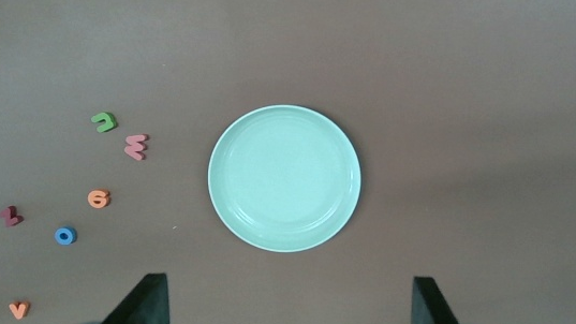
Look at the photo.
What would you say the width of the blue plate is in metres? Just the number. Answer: 0.197
